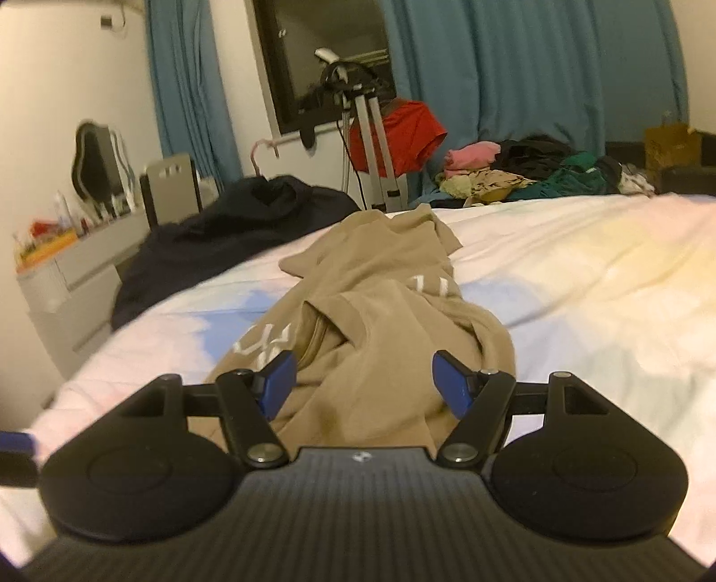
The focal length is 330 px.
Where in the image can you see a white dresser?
[67,278]

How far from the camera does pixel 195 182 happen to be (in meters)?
1.425

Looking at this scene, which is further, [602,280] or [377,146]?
[377,146]

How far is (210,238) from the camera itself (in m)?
0.530

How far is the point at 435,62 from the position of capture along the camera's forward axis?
47.98 inches

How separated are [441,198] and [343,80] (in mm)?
595

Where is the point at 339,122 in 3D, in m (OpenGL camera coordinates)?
(-0.127, 0.828, -1.615)

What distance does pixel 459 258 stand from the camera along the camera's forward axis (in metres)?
0.409

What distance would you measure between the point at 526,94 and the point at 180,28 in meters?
2.068

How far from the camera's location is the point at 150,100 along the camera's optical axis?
1.651 m

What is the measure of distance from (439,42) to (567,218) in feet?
3.952

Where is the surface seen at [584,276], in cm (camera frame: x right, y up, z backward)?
(25.3, 0.5, -32.3)

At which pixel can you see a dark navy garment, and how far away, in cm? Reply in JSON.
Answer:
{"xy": [233, 224], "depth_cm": 52.7}

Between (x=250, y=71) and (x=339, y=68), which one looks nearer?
(x=339, y=68)

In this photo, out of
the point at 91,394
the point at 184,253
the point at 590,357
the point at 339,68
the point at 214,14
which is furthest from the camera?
the point at 214,14

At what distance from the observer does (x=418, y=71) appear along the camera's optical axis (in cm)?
125.9

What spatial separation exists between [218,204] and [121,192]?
59.84 inches

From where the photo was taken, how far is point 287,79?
1.683 meters

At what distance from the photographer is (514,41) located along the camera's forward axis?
1099mm
